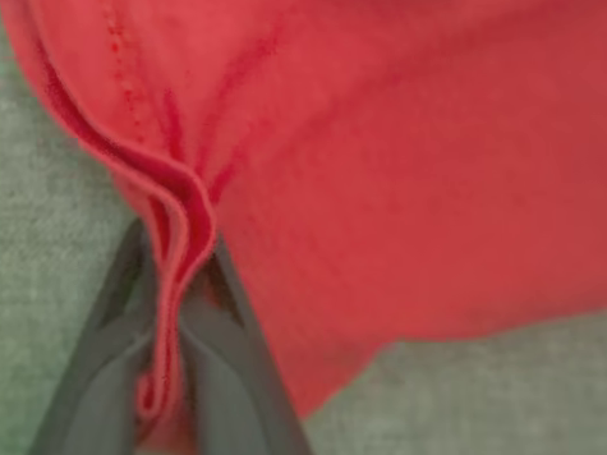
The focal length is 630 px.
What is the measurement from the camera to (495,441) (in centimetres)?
11.5

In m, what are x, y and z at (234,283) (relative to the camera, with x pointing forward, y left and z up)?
(0.088, 0.010, -0.008)

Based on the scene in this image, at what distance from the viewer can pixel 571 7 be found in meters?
0.138

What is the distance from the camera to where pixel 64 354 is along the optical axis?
3.50 inches

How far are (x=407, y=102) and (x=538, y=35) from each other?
0.112 feet

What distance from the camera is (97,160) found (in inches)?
3.74

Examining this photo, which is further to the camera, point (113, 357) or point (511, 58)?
point (511, 58)

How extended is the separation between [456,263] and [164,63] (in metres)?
0.063

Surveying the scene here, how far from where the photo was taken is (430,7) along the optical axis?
0.411 feet

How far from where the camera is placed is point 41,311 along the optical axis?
88mm

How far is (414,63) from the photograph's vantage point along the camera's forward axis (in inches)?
4.81

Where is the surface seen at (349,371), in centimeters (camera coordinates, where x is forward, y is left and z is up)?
(10.7, -0.7, -2.4)

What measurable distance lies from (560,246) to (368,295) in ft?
0.136

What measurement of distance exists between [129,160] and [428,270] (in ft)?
0.185

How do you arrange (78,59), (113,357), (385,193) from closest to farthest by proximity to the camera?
(113,357), (78,59), (385,193)

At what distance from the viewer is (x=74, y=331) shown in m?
0.090

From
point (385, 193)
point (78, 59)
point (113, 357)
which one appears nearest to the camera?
point (113, 357)

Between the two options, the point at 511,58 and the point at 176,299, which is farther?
the point at 511,58

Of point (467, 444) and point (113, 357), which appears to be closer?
point (113, 357)

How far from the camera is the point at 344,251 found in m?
0.109

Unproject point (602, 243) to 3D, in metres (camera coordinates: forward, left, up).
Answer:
(0.132, -0.056, -0.003)

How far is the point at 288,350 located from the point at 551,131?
71 millimetres

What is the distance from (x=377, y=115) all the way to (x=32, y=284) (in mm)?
68
